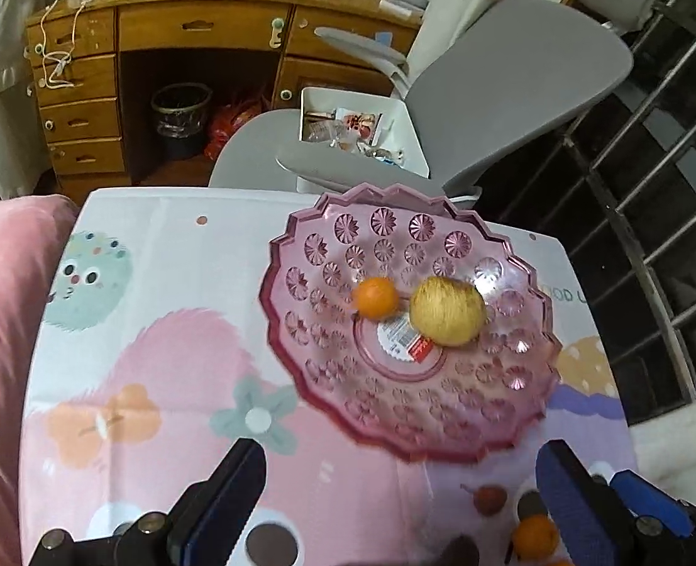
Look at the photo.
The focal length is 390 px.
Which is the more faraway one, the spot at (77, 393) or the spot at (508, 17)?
The spot at (508, 17).

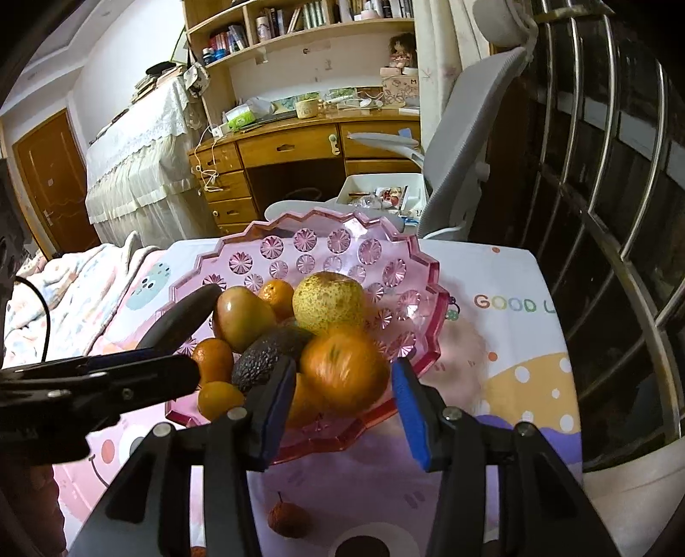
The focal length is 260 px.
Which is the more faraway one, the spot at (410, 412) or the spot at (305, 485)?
The spot at (305, 485).

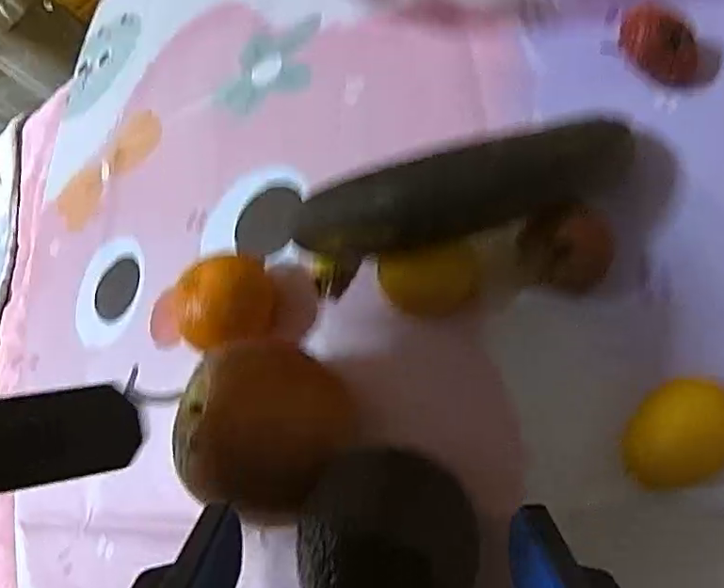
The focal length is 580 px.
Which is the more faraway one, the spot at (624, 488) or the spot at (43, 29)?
The spot at (43, 29).

